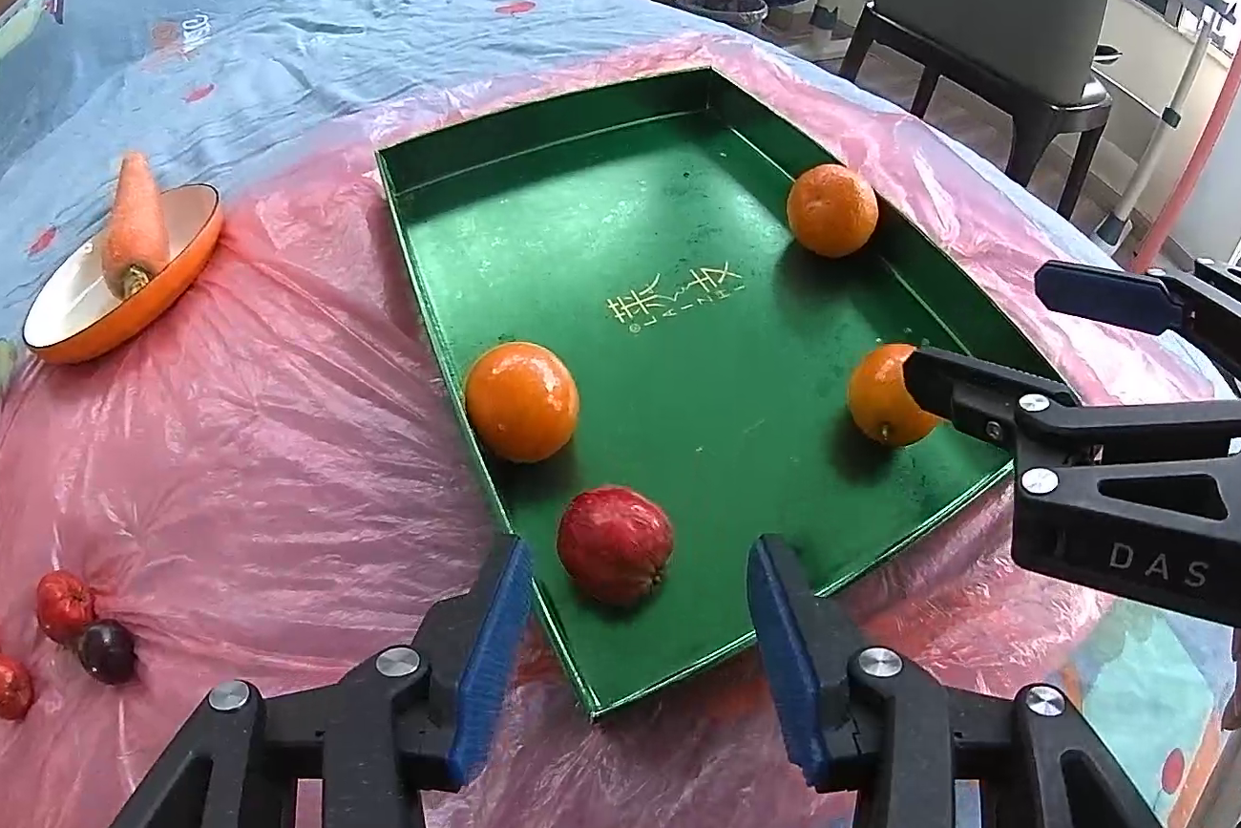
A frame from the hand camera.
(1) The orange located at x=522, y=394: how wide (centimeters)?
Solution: 3.7
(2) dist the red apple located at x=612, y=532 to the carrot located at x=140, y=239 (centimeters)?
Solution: 33.0
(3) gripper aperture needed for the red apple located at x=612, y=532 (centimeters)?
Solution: 3.4
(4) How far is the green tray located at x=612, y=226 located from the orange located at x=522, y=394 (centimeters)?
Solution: 13.1
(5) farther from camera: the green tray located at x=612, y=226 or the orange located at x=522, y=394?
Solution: green tray
